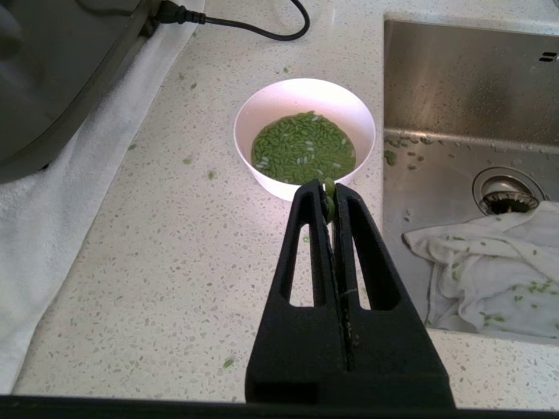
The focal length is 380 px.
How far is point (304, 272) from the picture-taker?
312mm

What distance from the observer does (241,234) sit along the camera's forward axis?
1.132 ft

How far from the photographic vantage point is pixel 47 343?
11.98 inches

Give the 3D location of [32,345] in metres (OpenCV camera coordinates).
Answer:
(-0.198, 0.109, 0.305)

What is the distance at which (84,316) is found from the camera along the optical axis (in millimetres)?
314

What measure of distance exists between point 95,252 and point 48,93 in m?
0.138

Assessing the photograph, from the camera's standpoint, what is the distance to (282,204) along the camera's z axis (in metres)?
0.359

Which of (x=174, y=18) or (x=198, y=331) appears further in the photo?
(x=174, y=18)

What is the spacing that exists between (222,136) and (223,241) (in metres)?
0.124

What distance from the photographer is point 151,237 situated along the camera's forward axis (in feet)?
1.141

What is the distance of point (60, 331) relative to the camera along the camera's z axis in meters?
0.309

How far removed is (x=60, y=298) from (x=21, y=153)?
128mm

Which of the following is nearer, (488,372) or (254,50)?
(488,372)

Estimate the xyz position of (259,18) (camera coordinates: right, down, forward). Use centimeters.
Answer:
(-2.7, -25.3, 49.9)

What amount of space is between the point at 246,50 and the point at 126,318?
33.9 cm

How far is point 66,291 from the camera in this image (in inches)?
12.80

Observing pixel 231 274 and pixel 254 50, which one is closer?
pixel 231 274

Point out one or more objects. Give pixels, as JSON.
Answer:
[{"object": "bowl", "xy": [303, 84]}]
